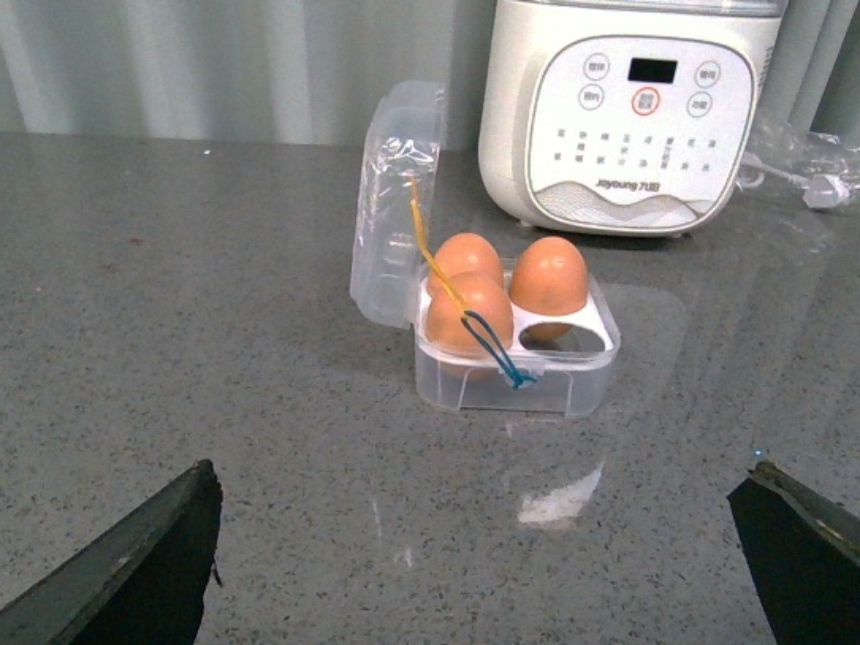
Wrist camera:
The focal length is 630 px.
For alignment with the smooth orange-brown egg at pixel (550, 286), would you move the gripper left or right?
Right
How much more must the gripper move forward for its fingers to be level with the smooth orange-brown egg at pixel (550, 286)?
~223 mm
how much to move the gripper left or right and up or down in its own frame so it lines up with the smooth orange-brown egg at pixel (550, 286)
Right: 59 mm, down: 64 mm
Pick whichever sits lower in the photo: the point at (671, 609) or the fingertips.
The point at (671, 609)
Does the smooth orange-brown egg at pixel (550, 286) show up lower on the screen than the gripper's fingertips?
No
